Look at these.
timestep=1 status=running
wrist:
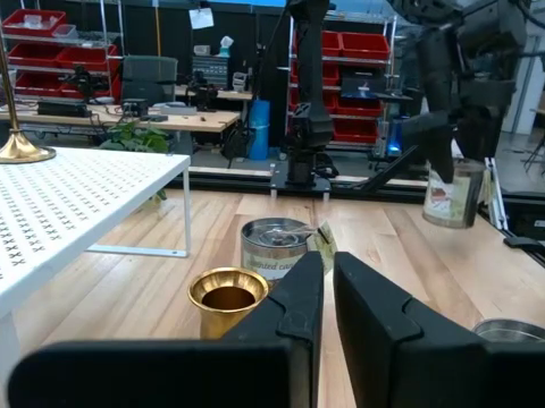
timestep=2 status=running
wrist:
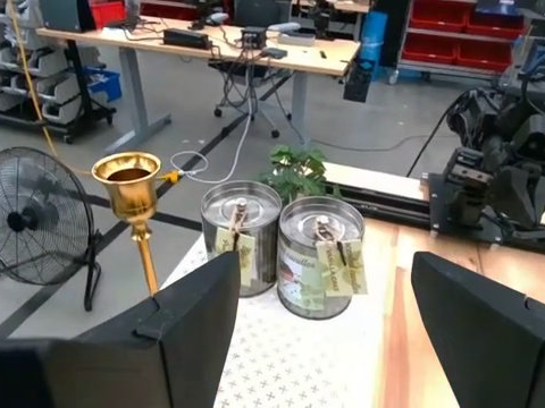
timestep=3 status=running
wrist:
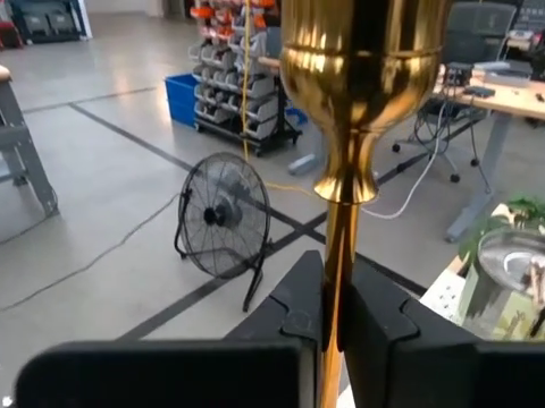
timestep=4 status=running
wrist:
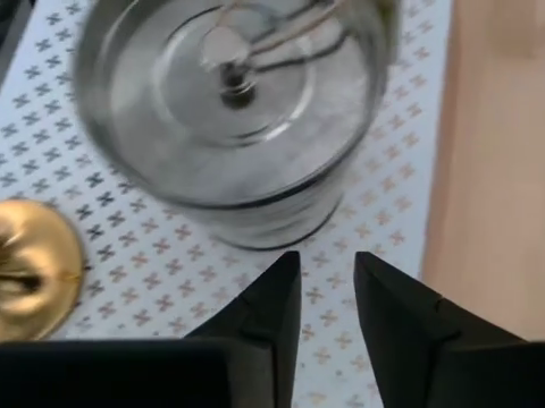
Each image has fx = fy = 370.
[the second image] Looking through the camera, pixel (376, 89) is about 398 cm away.
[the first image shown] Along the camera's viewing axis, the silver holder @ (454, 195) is 54 cm out.
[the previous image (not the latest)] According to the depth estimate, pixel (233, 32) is 272 cm from the camera.
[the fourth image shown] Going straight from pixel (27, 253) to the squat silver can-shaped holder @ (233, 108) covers 11 cm.
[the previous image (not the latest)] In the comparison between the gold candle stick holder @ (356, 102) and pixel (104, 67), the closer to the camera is the gold candle stick holder @ (356, 102).
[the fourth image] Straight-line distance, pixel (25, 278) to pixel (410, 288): 15 cm.
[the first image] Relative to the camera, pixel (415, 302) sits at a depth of 7 cm.
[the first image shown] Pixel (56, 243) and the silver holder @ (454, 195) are 52 cm apart.
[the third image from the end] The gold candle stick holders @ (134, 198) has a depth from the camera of 19 cm.
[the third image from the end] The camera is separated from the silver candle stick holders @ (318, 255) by 30 cm.
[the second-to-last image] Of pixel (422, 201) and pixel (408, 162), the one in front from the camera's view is pixel (422, 201).
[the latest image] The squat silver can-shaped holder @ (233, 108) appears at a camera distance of 11 cm.
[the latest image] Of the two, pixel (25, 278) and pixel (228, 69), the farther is pixel (25, 278).
